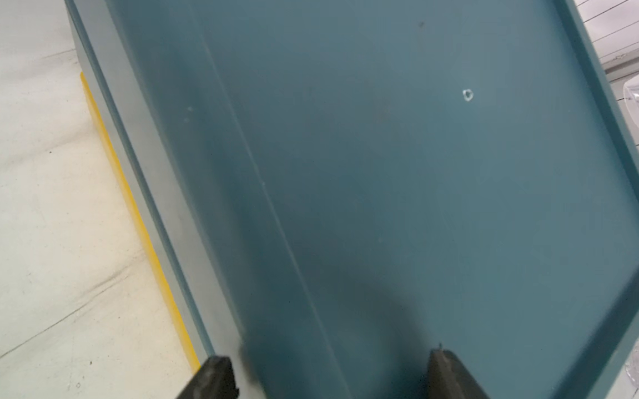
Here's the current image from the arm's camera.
the surface at (536, 357) depth from viewpoint - 12.0 centimeters
the surface at (613, 24) depth from viewpoint - 50.9 centimeters
the surface at (638, 230) depth from viewpoint - 16.1 centimeters
the surface at (157, 302) depth from viewpoint - 27.0 centimeters
the surface at (31, 112) depth from viewpoint - 24.2 centimeters
the surface at (518, 109) depth from viewpoint - 13.4 centimeters
camera range to the surface at (375, 201) - 9.9 centimeters
